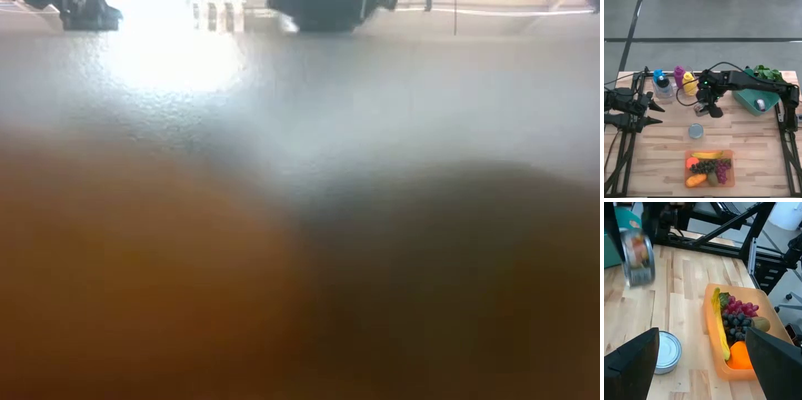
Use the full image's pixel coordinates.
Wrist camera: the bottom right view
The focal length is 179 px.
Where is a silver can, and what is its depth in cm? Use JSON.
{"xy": [665, 351], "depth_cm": 36.1}
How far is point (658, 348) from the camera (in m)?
0.10
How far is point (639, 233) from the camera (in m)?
0.23
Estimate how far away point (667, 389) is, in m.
0.34
